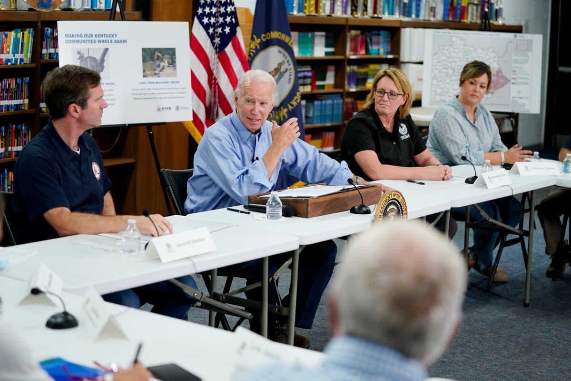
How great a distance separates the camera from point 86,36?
14.4ft

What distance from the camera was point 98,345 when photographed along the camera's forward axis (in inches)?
65.1

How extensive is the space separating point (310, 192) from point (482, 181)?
1.16m

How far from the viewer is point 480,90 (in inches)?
181

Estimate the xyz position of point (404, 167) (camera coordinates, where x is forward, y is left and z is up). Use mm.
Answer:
(3979, -655, 125)

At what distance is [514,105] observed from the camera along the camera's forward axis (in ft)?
21.8

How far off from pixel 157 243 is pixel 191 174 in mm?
1269

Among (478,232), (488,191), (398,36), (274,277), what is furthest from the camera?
(398,36)

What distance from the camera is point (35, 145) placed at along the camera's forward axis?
270cm

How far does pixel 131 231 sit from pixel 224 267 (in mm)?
701

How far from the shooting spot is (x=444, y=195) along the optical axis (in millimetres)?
3541

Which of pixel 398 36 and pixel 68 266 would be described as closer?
pixel 68 266

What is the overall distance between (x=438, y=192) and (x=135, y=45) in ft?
7.27

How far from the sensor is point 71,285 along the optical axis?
6.57 ft

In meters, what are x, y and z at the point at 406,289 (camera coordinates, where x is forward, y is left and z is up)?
(0.94, -0.16, -0.13)

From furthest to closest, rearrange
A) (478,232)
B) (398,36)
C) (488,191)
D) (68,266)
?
1. (398,36)
2. (478,232)
3. (488,191)
4. (68,266)

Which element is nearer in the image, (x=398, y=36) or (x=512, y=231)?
(x=512, y=231)

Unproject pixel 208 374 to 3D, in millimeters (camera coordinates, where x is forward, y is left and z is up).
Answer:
(1521, 162, -387)

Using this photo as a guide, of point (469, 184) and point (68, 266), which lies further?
point (469, 184)

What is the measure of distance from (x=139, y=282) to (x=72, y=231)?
1.95 feet

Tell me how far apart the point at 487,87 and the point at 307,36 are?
2.90 metres

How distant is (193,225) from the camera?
109 inches

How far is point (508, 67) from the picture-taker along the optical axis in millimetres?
6734
